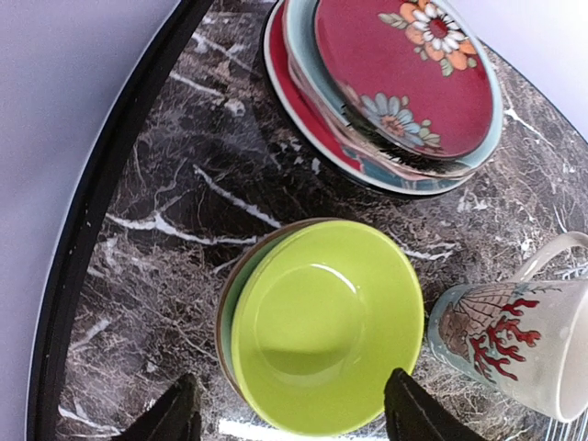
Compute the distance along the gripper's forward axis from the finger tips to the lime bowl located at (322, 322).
Roughly 81mm.
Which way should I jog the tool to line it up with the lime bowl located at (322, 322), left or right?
Right.
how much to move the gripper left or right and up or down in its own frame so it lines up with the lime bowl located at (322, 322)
Right 19mm, down 43mm.
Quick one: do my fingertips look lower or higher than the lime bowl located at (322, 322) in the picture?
Lower.
